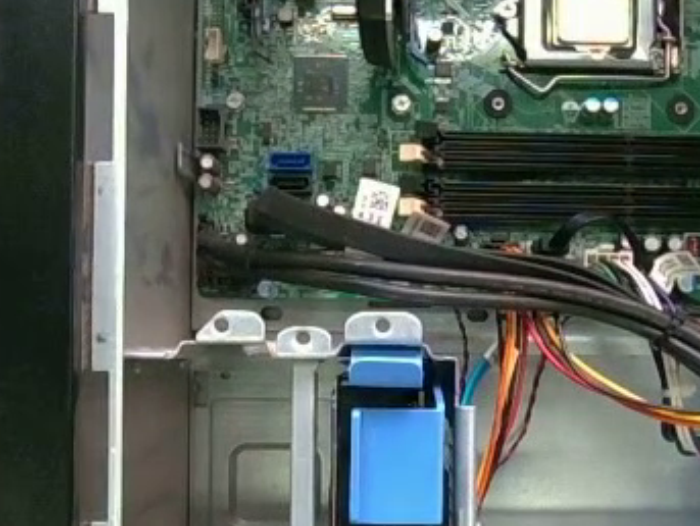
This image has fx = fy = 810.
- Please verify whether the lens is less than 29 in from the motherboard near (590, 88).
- Yes.
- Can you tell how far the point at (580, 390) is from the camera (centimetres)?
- 33.2 cm.
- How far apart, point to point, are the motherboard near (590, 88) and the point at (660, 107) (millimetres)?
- 29 mm.
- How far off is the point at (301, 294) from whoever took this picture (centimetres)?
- 32.5 cm.
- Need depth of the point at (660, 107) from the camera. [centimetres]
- 32.6 cm.
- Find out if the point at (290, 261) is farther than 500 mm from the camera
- No.
